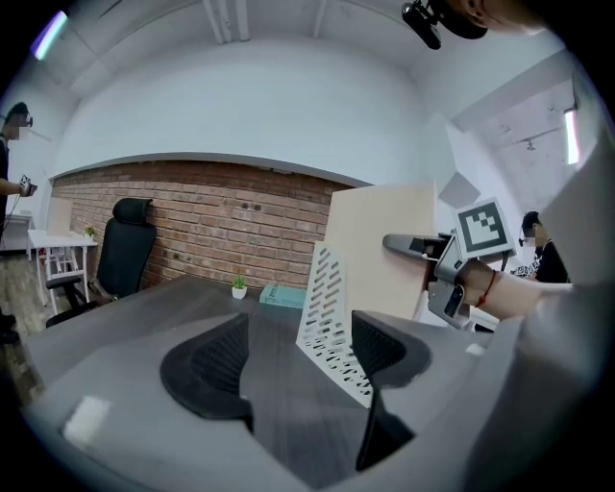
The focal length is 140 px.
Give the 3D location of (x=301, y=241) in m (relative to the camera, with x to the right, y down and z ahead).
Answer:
(-0.029, -0.017, 0.807)

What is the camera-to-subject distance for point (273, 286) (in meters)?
0.739

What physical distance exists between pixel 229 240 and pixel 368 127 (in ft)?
3.527

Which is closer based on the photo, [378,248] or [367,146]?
[378,248]

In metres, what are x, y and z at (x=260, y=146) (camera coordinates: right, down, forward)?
(-0.227, -0.491, 0.626)

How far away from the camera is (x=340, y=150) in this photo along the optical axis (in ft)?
2.247

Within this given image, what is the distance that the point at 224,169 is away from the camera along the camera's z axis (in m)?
0.727

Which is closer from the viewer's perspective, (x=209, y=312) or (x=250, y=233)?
(x=209, y=312)

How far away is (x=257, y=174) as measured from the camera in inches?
29.78

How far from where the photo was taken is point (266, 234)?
0.779 metres

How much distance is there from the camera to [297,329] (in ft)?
1.499

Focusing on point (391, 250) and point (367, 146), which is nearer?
point (391, 250)

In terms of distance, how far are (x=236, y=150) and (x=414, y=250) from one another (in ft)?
2.682

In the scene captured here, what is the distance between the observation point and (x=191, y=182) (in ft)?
2.302

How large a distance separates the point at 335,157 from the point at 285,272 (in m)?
0.680

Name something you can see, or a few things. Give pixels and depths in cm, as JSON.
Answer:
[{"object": "file holder", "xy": [326, 308], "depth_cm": 32.4}]

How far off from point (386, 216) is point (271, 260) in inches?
25.76

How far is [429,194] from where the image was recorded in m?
0.190
